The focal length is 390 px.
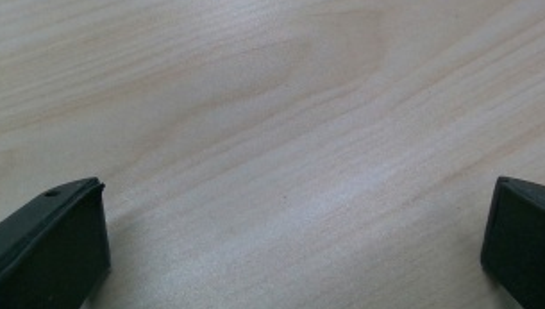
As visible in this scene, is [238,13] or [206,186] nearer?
[206,186]

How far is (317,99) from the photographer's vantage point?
0.137 metres

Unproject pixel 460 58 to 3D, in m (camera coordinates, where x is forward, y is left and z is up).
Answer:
(0.147, -0.069, 0.035)

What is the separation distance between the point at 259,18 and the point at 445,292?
116mm

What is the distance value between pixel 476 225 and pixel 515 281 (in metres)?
0.041

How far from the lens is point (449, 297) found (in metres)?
0.109

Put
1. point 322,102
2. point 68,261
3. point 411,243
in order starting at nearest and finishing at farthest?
point 68,261 < point 411,243 < point 322,102

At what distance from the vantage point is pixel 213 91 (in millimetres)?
137

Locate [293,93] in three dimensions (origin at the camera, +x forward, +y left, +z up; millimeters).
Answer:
(138, -7, 21)

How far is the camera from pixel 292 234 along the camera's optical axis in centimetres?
11.5

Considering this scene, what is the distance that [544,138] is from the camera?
13.3 centimetres

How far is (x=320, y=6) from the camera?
6.21 inches

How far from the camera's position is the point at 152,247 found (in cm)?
11.3

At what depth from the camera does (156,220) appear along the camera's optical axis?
0.116 meters

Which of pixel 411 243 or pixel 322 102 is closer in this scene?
pixel 411 243

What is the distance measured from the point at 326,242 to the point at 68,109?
0.096 m

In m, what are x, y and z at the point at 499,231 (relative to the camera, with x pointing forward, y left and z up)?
(0.085, -0.049, -0.017)

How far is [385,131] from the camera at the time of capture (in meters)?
0.131

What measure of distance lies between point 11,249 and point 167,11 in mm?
117

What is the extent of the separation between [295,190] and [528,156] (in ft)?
0.254

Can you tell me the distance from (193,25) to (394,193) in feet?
0.317

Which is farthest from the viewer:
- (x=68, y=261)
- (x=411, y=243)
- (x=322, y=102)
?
(x=322, y=102)

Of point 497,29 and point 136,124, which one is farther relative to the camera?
point 497,29
